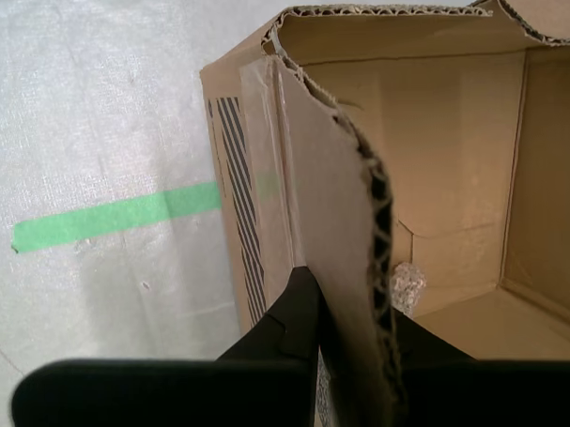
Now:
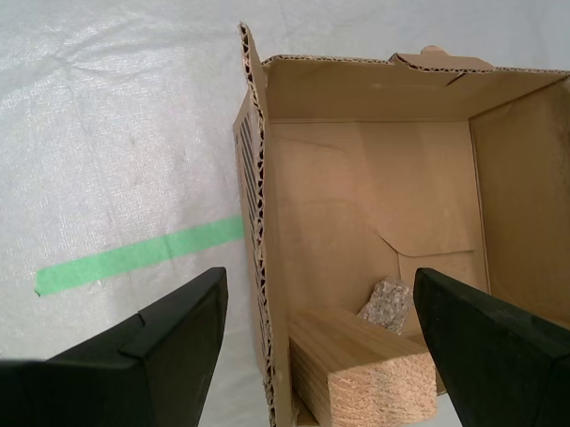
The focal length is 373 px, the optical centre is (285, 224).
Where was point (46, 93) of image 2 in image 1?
[27, 12]
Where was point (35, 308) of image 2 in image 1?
[11, 266]
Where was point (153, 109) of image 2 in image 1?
[156, 44]
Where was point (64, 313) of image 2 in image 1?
[46, 274]
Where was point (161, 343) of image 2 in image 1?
on the gripper
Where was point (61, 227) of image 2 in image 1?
[44, 174]
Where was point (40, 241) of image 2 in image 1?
[19, 189]
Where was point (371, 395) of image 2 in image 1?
hidden
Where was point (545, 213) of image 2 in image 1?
out of view
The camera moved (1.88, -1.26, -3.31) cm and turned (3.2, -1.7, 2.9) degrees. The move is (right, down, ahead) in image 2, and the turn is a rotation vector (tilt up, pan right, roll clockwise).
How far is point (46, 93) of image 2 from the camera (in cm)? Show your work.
Same point in image 1: (27, 12)
Lens distortion: small
Without the rotation = (27, 12) rotated by (-3.2, 1.7, -2.9) degrees = (41, 55)
Disparity in y = 55 - 93 = -38 px
Pixels from centre = 55 - 224 = -169 px
Depth = (focal length * move down - pixels from centre * move ahead) / disparity = (373 * (-1.26) - (-169) * (-3.31)) / (-38) = (-469.98 - 559.39) / (-38) = -1029.37 / (-38) = 27.1 cm
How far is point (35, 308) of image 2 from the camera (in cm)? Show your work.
Same point in image 1: (11, 266)
Lens distortion: small
Without the rotation = (11, 266) rotated by (-3.2, 1.7, -2.9) degrees = (28, 300)
Disparity in y = 300 - 308 = -8 px, too small to triangulate
Depth ~ 25.9 cm
